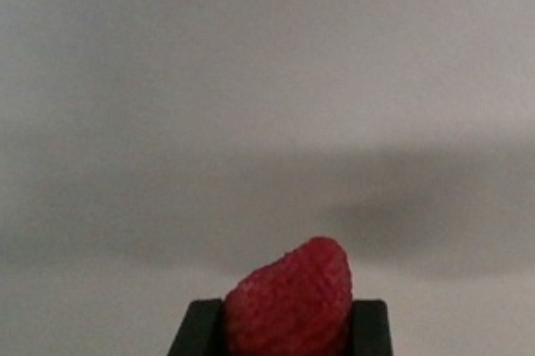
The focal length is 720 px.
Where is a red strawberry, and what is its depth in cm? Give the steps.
Pixel: (286, 316)
Edges: (225, 327), (347, 327)
Apparent span = 347 − 225 = 122 px
Real span ≈ 2.5 cm
Depth = focal length × real span ÷ apparent span = 720 × 2.5 ÷ 122 = 14.8 cm
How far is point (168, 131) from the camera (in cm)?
18.0
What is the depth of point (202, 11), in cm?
16.3
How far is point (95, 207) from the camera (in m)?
0.195
